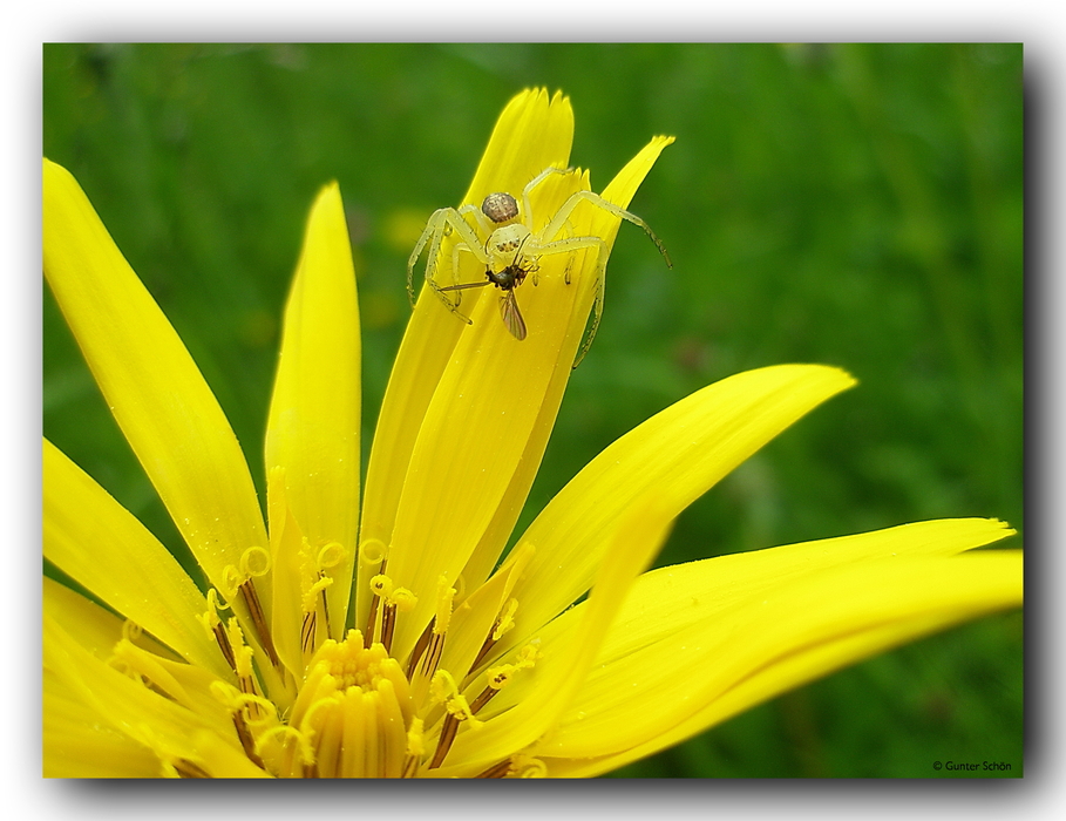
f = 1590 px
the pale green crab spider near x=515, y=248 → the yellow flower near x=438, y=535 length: 1.3 centimeters.
